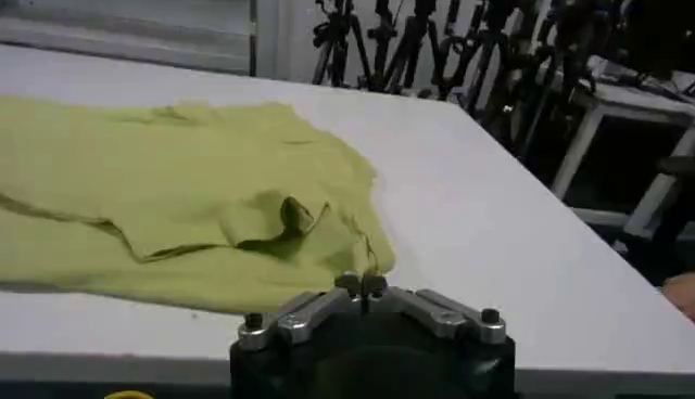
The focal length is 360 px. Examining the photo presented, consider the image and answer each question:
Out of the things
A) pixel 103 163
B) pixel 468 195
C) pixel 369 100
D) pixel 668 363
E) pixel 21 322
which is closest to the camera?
pixel 21 322

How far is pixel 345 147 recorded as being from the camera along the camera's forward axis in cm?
43.0

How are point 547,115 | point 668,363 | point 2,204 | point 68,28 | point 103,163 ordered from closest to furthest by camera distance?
point 668,363, point 2,204, point 103,163, point 68,28, point 547,115

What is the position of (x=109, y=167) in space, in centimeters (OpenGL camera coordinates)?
(-22.2, 3.6, -32.6)

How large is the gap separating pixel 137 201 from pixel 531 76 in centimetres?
144.6

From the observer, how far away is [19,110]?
15.44 inches

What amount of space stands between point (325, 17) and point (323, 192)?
4.695 feet

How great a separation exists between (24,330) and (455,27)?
1.550 metres

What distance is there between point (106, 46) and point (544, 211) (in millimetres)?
1221

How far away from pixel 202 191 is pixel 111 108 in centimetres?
24.3

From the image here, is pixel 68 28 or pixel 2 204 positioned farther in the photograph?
pixel 68 28

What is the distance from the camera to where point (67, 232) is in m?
0.249

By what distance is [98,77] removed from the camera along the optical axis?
1.829ft

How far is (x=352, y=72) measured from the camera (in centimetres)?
151.5

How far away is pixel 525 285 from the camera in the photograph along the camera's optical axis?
277mm

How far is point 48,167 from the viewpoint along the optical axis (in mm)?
312

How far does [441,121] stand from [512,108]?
2.416 feet

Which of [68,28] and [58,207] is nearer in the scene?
[58,207]

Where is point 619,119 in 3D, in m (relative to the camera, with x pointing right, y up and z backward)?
(0.964, 0.312, -1.282)

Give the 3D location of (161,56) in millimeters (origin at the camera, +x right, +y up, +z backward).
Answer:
(-564, 442, -1054)

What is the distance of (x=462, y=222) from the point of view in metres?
0.344

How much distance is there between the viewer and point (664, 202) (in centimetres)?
127.4

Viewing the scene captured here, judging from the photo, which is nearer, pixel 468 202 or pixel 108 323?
pixel 108 323
